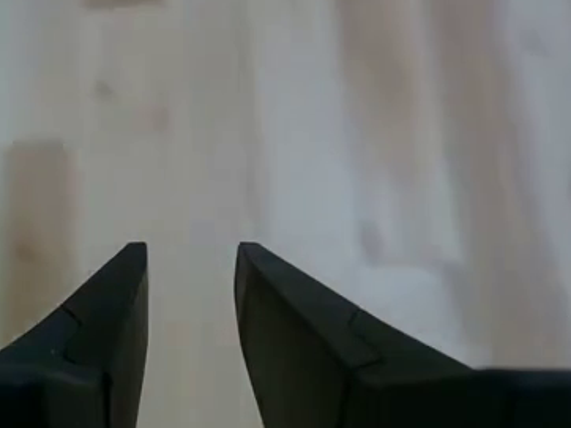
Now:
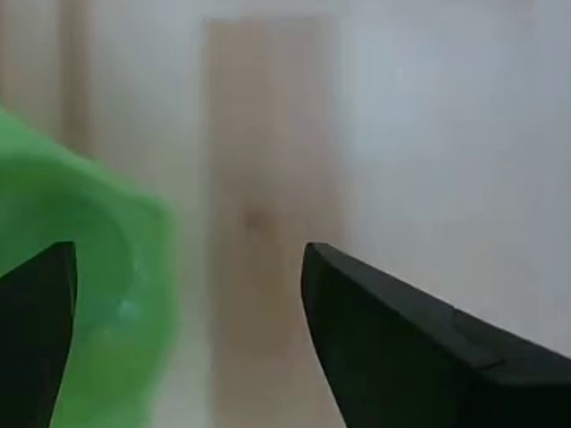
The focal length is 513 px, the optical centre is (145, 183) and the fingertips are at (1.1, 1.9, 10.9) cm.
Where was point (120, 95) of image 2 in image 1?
out of view
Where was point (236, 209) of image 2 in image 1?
[12, 245]
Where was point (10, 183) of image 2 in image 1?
out of view
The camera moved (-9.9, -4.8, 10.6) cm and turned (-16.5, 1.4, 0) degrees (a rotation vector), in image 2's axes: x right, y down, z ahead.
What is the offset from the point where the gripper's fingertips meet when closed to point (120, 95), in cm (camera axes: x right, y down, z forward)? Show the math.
In image 1: out of view, so can't triangulate
Depth: about 15.2 cm
Right of the camera = (x - centre x) * depth / focal length = (120 - 145) * 15.2 / 513 = -0.7 cm
Down from the camera = (y - centre y) * depth / focal length = (95 - 183) * 15.2 / 513 = -2.6 cm
Offset = (right, down, depth) - fingertips = (-0.7, -2.6, 15.2) - (1.1, 1.9, 10.9) = (-1.8, -4.5, 4.3) cm
Would the fingertips close on that exact spot? no
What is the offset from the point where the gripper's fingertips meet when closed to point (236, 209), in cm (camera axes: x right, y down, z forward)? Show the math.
In image 1: (12, 245)
Lens distortion: small
With the camera's turn undone = (12, 245) rotated by (16.5, -1.4, 0) degrees = (-3, 96)
Shift in x = -3 - 236 = -239 px
Pixels from centre = -3 - 145 = -148 px
Depth = (focal length * move right - pixels from centre * move ahead) / shift = (513 * (-9.9) - (-148) * 10.6) / (-239) = (-5078.7 - (-1568.8)) / (-239) = -3509.9 / (-239) = 14.7 cm
Right of the camera = (x - centre x) * depth / focal length = (236 - 145) * 14.7 / 513 = 2.6 cm
Down from the camera = (y - centre y) * depth / focal length = (209 - 183) * 14.7 / 513 = 0.7 cm
Offset = (right, down, depth) - fingertips = (2.6, 0.7, 14.7) - (1.1, 1.9, 10.9) = (1.5, -1.2, 3.8) cm
Would the fingertips close on that exact spot? no
